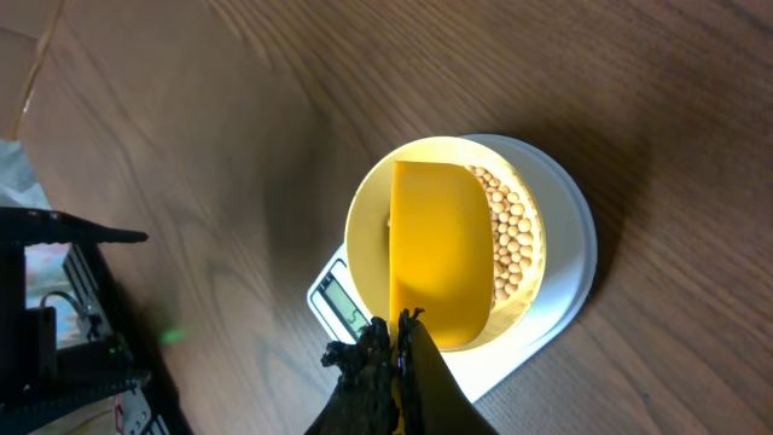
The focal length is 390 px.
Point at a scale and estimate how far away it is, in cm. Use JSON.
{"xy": [481, 364], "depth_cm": 26.0}
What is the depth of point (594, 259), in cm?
23.1
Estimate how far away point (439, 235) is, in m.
0.12
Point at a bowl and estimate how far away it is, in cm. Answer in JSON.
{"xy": [441, 150], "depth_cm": 22.2}
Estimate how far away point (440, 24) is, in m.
0.31
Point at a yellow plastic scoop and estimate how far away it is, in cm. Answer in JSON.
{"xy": [441, 242], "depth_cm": 11.6}
